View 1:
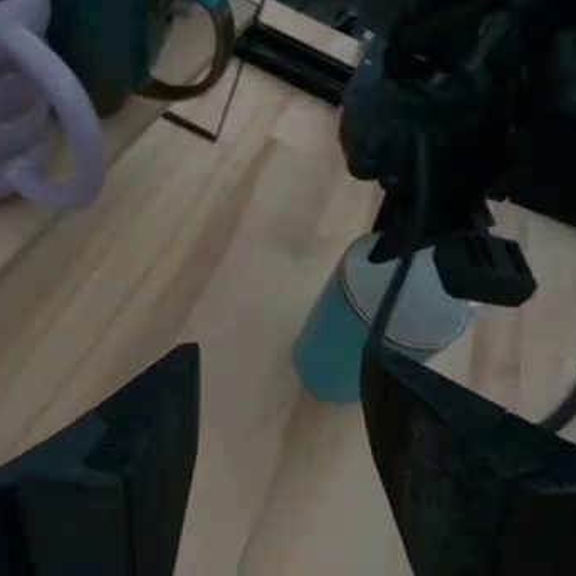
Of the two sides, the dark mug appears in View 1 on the left.
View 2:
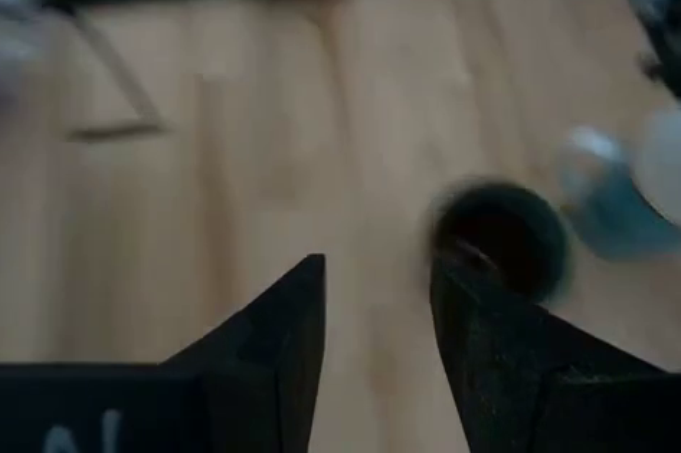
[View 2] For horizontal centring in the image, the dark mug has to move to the left.
